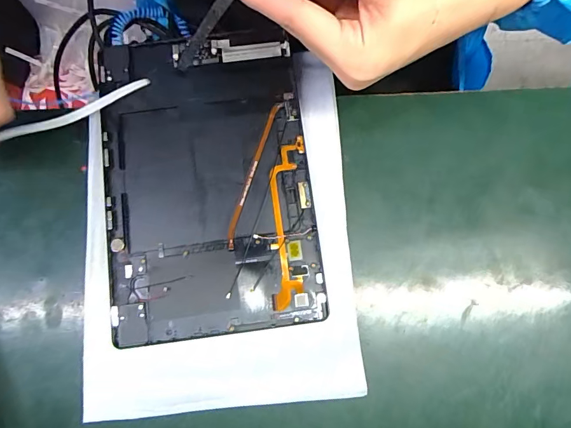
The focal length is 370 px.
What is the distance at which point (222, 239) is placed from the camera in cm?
28.2

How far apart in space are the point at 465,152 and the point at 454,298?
0.373 ft

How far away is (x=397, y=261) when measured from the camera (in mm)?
280

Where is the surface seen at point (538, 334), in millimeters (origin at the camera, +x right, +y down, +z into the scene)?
(185, 88, 268)

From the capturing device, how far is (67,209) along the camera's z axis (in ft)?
0.951

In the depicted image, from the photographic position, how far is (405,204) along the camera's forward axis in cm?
28.7

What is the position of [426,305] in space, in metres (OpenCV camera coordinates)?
(0.105, 0.067, 0.274)

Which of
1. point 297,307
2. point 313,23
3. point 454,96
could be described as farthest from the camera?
point 454,96

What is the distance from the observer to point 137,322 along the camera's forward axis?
27.0 cm

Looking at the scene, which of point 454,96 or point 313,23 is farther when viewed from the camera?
point 454,96

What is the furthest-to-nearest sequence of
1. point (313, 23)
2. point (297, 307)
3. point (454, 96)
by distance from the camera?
point (454, 96) > point (297, 307) > point (313, 23)

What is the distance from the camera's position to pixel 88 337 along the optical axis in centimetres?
27.1

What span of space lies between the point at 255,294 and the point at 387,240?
0.107 m

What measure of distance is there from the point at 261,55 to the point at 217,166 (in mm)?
100

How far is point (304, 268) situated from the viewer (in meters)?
0.276

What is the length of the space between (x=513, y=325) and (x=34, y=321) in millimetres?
352

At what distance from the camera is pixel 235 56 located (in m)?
0.311

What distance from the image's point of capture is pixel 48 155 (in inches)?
11.98

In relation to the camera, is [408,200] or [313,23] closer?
[313,23]

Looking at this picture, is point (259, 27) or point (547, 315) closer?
point (547, 315)

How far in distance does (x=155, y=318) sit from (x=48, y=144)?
167 millimetres

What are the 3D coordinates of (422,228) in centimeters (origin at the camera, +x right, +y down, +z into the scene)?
(10.5, 1.1, 28.3)

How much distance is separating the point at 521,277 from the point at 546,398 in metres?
0.086
